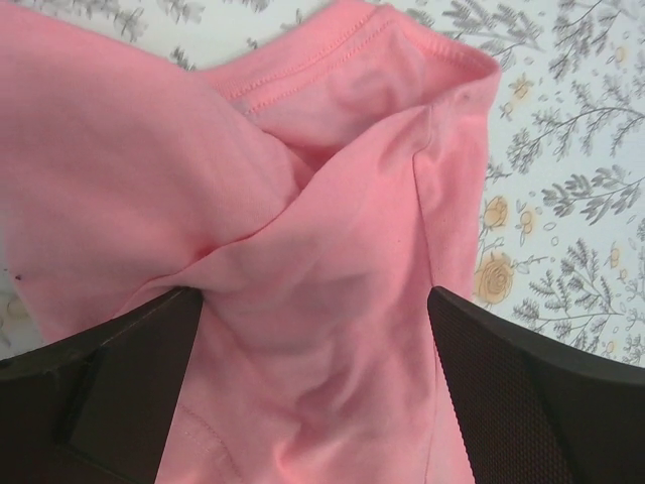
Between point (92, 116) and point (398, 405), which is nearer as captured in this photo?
point (92, 116)

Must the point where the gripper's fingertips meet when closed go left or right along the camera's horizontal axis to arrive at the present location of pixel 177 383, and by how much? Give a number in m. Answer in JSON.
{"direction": "left", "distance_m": 0.043}

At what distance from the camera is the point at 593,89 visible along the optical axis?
245 mm

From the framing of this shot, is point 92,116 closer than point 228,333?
Yes

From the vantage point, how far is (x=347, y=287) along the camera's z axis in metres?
0.172

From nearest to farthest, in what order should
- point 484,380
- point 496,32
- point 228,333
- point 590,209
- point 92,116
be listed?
1. point 484,380
2. point 92,116
3. point 228,333
4. point 496,32
5. point 590,209

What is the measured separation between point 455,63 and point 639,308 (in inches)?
10.00

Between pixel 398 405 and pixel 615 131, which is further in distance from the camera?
pixel 615 131

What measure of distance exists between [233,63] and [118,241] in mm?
77

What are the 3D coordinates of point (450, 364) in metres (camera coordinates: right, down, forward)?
(0.043, 0.037, 0.124)

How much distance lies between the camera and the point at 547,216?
0.787 ft

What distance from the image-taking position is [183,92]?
12.8 cm

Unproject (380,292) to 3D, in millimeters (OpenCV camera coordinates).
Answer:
(30, 22, 181)

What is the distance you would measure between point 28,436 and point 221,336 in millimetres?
96

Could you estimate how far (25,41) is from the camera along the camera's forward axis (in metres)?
0.114

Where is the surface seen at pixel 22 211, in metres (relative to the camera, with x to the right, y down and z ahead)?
(-0.090, -0.011, 0.120)

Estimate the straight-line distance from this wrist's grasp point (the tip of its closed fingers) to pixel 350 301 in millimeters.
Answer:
30

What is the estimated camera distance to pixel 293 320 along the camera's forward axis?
0.542 ft

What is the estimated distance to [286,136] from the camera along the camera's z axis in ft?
0.518

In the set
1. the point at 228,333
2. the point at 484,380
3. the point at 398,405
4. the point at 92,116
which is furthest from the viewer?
the point at 398,405

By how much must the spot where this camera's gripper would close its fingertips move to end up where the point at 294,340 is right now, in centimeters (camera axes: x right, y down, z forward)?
(-0.7, 2.2, 1.8)

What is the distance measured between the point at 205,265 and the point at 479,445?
10.1 centimetres

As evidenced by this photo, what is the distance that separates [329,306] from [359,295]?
1.5 cm

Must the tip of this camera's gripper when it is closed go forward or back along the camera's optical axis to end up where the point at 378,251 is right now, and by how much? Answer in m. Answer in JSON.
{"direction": "forward", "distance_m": 0.026}

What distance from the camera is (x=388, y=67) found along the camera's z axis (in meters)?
0.171

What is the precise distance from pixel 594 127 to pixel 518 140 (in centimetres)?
7.1

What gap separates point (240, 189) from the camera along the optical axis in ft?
0.457
